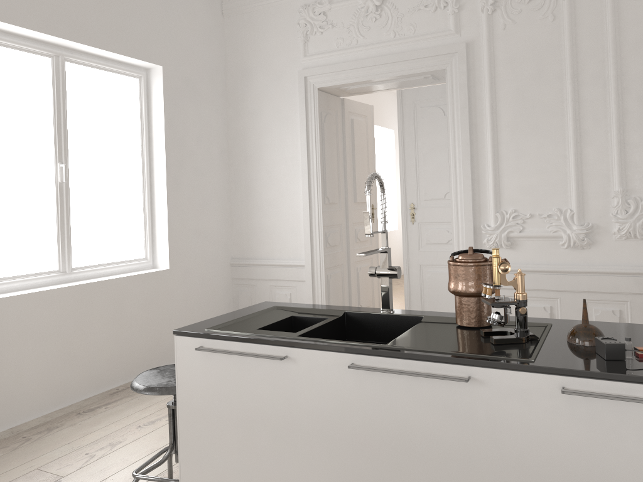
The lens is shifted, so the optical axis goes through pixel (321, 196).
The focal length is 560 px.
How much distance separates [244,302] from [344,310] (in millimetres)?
3354

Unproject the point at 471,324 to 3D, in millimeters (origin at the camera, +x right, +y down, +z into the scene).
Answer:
(531, 455, 1969)

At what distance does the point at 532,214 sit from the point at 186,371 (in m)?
3.09

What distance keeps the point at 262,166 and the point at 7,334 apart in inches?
104

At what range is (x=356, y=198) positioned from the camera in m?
5.76

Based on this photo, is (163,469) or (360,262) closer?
(163,469)

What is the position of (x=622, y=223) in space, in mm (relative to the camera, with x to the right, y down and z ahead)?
(2133, 188, 3932)

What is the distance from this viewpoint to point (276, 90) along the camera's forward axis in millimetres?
5350

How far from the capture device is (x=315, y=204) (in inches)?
203

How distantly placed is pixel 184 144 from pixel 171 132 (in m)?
0.19

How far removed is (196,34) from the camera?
526 cm

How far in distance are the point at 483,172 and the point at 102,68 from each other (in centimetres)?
318

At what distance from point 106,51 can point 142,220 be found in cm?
144

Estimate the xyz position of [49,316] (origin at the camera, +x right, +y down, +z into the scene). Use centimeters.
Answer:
(-186, 82, 380)

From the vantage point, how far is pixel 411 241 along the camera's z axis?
531cm

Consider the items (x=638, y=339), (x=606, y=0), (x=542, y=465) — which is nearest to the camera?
(x=542, y=465)

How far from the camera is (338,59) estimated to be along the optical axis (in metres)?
5.04

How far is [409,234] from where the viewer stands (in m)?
5.32

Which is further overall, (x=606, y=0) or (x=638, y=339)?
(x=606, y=0)

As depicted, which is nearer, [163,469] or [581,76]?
[163,469]

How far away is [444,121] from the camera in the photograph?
16.9 feet

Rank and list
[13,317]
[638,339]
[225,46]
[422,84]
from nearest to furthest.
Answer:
[638,339]
[13,317]
[422,84]
[225,46]

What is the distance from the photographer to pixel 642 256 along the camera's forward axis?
3.92 m
